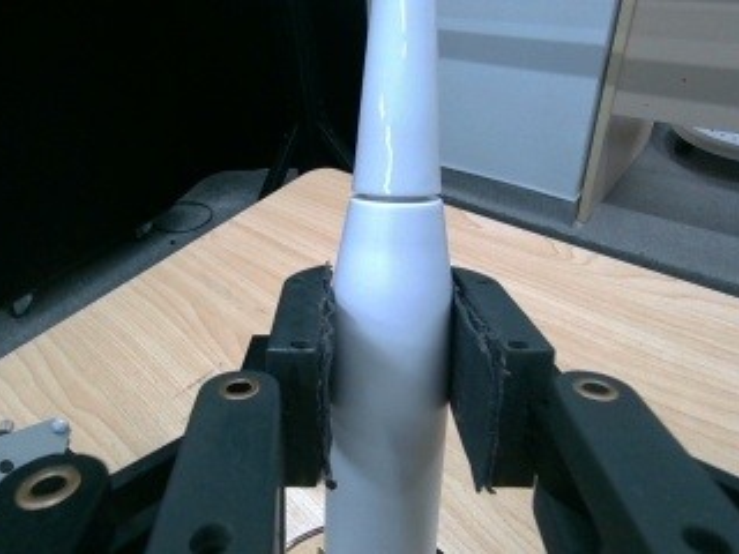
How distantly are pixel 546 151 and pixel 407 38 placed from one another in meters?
1.412

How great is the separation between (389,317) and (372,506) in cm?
3.8

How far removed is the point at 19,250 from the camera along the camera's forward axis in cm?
123.4

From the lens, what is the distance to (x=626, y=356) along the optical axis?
334 millimetres

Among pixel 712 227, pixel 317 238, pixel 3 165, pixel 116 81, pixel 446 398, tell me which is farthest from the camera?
pixel 712 227

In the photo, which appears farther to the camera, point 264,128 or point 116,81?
point 264,128

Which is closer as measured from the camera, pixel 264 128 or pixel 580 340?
pixel 580 340

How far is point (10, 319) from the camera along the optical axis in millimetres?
1301

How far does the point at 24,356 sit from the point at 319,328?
0.397 metres

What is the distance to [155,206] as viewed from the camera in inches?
59.91

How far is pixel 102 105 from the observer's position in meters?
1.270

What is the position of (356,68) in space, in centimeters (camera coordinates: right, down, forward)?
(-3.9, -62.2, 149.1)

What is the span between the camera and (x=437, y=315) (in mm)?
90

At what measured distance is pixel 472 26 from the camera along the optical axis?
1.298 metres

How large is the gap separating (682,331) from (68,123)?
53.86 inches

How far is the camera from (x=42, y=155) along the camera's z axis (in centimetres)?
119.3

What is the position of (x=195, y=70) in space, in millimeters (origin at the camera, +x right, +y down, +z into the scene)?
(-516, -611, 1454)

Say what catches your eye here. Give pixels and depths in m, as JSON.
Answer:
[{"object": "white electric toothbrush", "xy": [391, 335], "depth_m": 0.087}]
